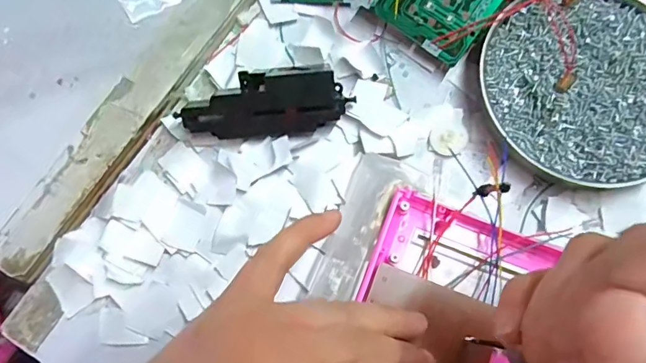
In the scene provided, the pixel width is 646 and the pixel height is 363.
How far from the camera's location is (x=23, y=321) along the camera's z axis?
275mm

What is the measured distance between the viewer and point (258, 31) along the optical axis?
1.043 ft

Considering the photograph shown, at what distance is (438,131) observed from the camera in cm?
30.4

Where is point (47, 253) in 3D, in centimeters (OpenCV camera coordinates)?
(-16.1, 4.2, 27.5)

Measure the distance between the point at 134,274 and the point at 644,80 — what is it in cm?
33.9

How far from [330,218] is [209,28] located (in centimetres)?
16.7

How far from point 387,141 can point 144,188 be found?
15.4 centimetres

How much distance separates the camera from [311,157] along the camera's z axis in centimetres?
29.4

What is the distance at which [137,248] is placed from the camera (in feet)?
0.923

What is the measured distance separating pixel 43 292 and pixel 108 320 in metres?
0.044

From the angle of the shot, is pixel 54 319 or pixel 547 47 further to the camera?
pixel 547 47

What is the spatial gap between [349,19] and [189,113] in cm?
13.0

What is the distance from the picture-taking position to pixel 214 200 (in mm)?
283

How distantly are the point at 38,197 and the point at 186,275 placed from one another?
99 mm

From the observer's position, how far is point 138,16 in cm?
30.8

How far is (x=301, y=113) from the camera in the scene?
288 mm

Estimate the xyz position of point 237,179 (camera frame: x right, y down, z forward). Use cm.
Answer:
(-5.1, -0.1, 27.8)

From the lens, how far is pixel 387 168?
27.0cm

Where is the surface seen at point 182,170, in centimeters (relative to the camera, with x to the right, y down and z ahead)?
(-8.9, -0.7, 29.7)
